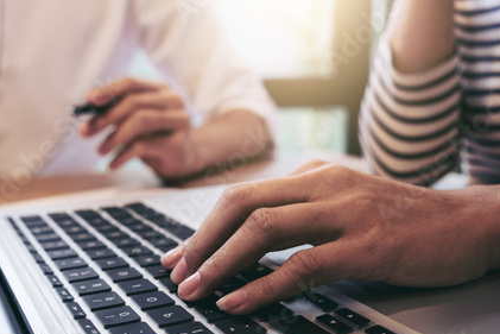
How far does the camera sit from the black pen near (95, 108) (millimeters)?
833 mm
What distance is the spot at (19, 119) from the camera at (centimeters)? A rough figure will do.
103 cm
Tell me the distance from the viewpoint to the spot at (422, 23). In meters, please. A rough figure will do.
0.78 m
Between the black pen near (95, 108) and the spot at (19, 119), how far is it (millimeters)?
242 mm
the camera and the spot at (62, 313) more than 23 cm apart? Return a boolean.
true
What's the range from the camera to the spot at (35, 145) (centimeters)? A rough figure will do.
104 cm
